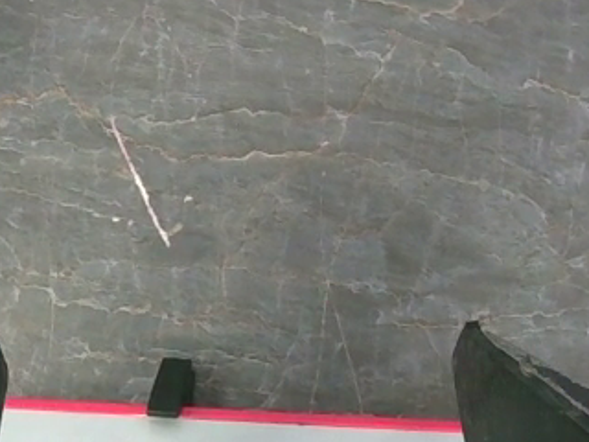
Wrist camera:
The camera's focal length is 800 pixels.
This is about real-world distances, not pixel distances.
Distance from the spot at pixel (23, 441) to the spot at pixel (218, 19)?
8.5 inches.
How far from the camera would you say the spot at pixel (400, 183) is?
14.8 inches.
The spot at pixel (23, 441) is how far from the camera?
12.1 inches.
Work out how far the spot at pixel (297, 431) is from the camera's viewpoint.
12.4 inches.
Report the depth value at the spot at pixel (218, 19).
15.4 inches.
How far is it from the spot at pixel (197, 197) over to the spot at pixel (400, 183)?
3.7 inches.
Quick one: depth of the spot at pixel (197, 197)?
14.6 inches.
does the spot at pixel (512, 279) sit further than 7 inches away from the lens
Yes.
